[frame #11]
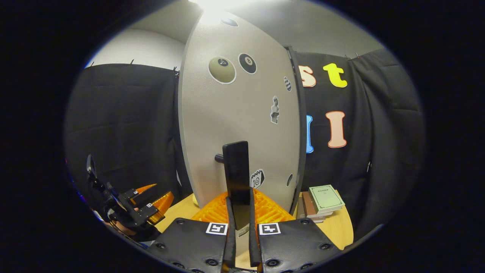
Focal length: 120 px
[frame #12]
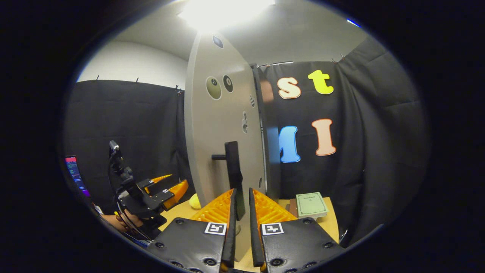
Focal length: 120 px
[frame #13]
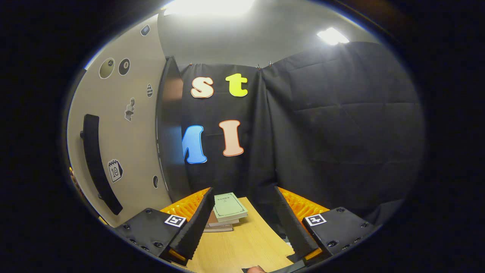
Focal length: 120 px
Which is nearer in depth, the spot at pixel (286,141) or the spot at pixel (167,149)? the spot at pixel (167,149)
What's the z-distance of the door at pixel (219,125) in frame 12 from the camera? 181 mm
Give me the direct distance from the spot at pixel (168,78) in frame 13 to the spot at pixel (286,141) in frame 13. 812 mm
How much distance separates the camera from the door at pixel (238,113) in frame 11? 153 mm
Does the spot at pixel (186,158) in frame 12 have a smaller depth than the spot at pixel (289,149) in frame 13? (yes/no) no
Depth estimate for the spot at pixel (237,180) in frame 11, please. 115 mm
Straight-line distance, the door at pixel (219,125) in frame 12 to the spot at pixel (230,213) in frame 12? 138 mm
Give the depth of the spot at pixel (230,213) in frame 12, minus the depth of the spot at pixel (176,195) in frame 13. -285 mm
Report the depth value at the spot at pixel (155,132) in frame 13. 319 mm
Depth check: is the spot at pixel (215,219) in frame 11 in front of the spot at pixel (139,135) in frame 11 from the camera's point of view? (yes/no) yes
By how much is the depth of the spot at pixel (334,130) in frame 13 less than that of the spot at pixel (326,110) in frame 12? 204 mm
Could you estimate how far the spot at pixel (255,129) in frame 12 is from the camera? 387 mm
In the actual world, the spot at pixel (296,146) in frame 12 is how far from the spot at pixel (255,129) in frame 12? 566 mm
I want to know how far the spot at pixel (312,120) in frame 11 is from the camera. 750 mm
